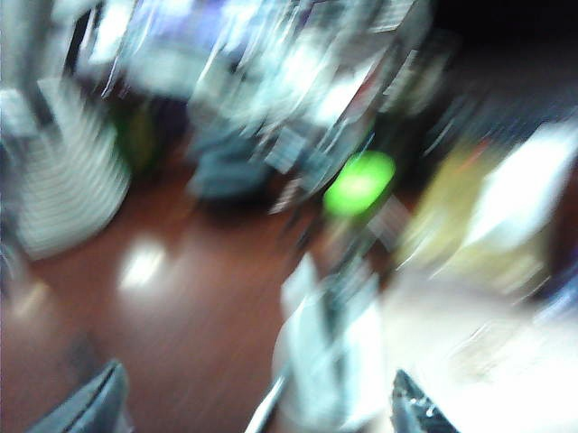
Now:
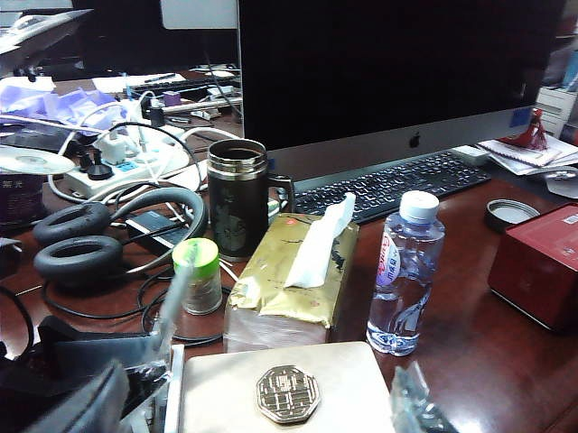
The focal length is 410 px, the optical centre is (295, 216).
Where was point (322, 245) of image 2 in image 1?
[531, 193]
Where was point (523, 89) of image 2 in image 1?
out of view
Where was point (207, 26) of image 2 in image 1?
out of view
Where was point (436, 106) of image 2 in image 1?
out of view
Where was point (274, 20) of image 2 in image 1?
out of view
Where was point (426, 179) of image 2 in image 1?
out of view
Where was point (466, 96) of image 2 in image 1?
out of view
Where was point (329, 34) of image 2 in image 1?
out of view
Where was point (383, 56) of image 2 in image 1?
out of view
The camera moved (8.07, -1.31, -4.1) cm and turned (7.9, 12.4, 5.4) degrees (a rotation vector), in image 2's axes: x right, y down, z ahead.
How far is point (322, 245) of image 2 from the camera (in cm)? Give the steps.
In image 1: (531, 193)
Lens distortion: small
Without the rotation = (531, 193) rotated by (-7.9, -12.4, -5.4) degrees = (424, 233)
Parallax in x = 424 - 322 = 102 px
Pixels from centre = 424 - 295 = 129 px
Depth = (focal length * move right - pixels from centre * move ahead) / parallax = (410 * 8.07 - 129 * (-4.1)) / 102 = (3308.7 - (-528.9)) / 102 = 3837.6 / 102 = 37.6 cm
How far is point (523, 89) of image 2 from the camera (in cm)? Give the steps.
In image 1: out of view, so can't triangulate
Depth by eye ~ 79.2 cm
